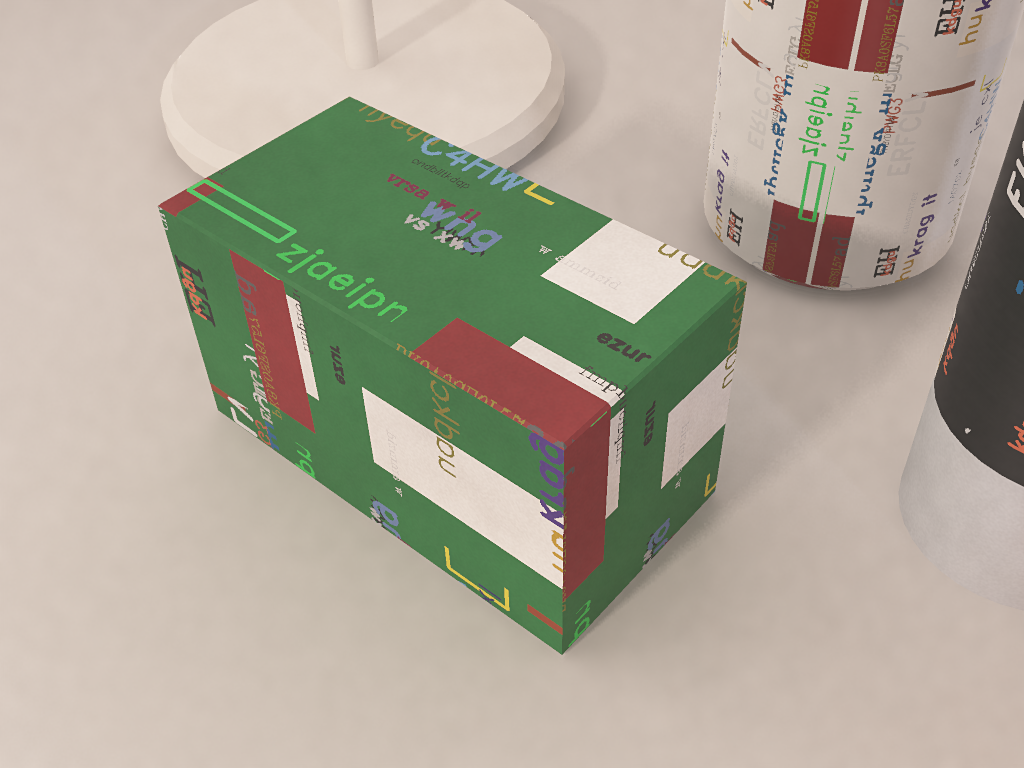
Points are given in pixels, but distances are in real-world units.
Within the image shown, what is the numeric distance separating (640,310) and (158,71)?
0.993 ft

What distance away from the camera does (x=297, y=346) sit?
10.57 inches

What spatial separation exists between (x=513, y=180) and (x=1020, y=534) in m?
0.143

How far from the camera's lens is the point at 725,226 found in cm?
36.2

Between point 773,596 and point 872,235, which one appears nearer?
point 773,596

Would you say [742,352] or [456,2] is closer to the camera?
[742,352]

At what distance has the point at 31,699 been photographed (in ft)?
0.861

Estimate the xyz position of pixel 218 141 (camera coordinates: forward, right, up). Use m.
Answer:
(0.395, -0.101, 0.084)

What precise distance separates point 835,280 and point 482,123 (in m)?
0.134

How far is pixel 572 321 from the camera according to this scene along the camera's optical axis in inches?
9.51

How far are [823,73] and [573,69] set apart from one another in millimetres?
171

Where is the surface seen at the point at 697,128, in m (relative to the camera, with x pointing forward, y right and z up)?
(0.426, 0.069, 0.095)

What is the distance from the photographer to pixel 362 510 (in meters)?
0.297

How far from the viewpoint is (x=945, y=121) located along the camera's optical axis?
312 mm

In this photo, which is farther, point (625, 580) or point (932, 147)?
point (932, 147)

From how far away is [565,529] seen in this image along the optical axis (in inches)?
9.23

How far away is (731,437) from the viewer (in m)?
0.315

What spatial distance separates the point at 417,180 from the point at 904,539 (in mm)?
151

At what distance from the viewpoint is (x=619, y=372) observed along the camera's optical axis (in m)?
0.230

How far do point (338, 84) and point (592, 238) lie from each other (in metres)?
0.194

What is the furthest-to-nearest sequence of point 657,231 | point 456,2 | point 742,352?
1. point 456,2
2. point 657,231
3. point 742,352

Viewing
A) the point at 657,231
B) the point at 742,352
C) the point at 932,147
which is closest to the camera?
the point at 932,147

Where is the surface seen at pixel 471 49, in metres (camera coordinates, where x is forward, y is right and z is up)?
(0.436, -0.015, 0.127)
